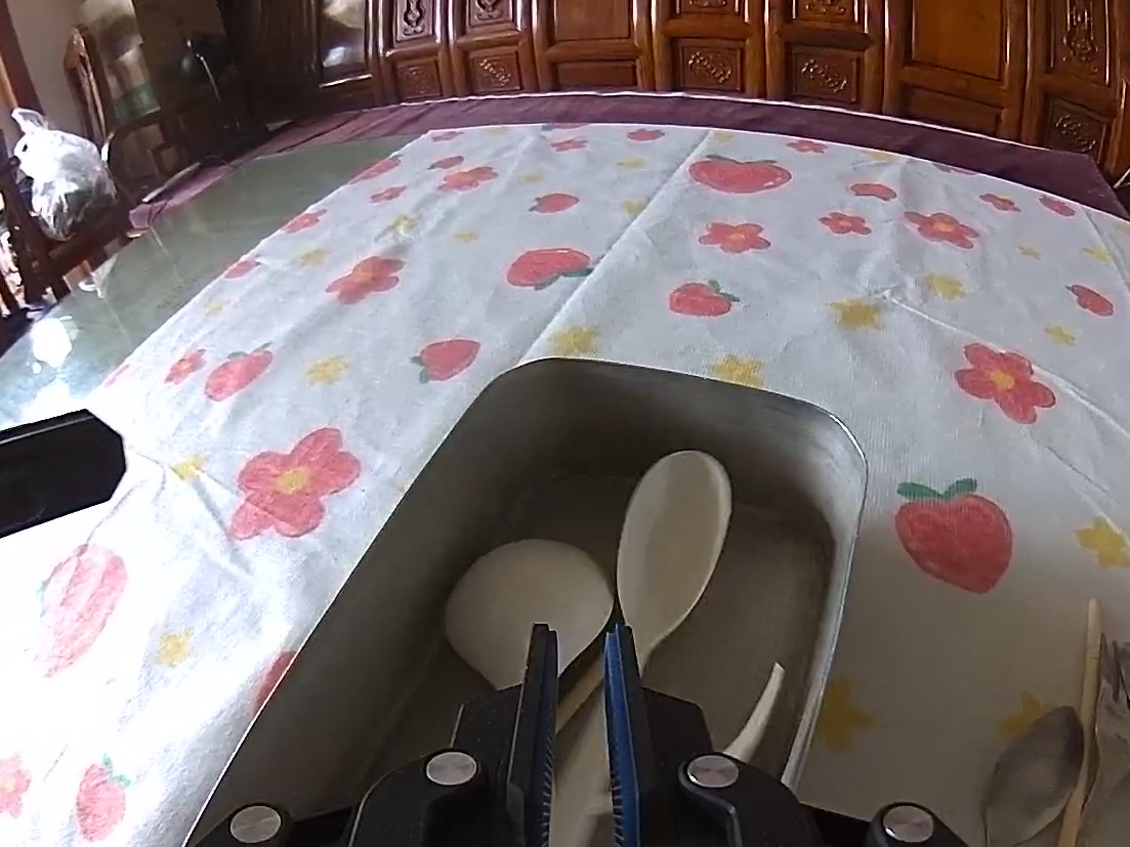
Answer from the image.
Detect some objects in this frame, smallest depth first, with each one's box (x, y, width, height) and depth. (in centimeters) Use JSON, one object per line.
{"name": "white ladle", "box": [445, 539, 169, 150], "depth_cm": 18.5}
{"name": "white ladle", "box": [556, 451, 175, 280], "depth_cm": 19.0}

